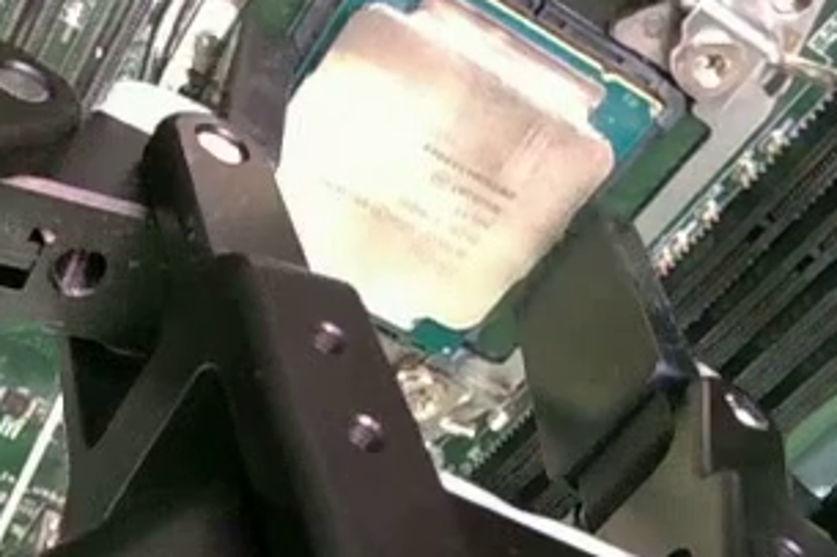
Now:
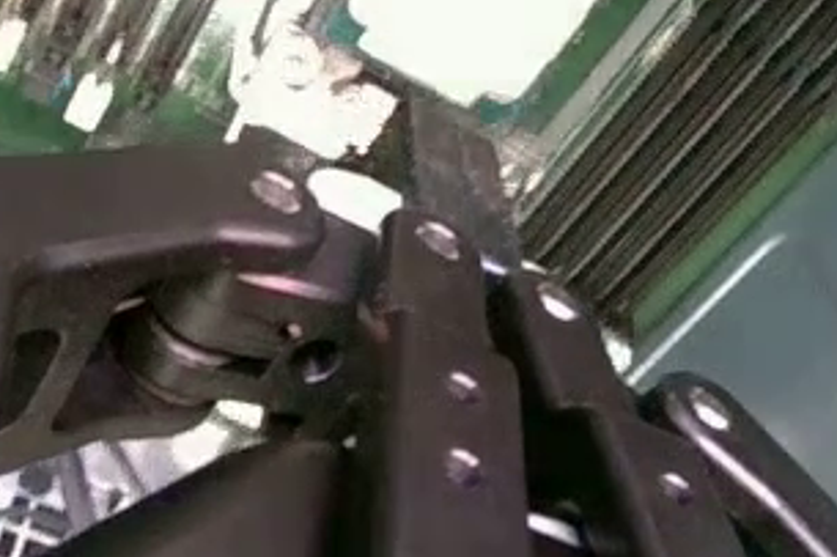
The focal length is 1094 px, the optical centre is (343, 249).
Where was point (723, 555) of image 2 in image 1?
on the gripper
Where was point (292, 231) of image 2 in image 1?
moved
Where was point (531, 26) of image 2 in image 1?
[492, 233]
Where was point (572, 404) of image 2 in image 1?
on the gripper
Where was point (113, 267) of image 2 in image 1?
on the gripper
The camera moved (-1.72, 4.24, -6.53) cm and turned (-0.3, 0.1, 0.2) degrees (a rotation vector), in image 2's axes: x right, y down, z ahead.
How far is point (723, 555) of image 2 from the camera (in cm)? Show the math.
Match in image 1: it moves with the camera, so can't triangulate
Estimated depth ≈ 8.8 cm
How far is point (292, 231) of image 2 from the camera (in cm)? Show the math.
Match in image 1: it moved, so can't triangulate
Estimated depth ≈ 11.0 cm
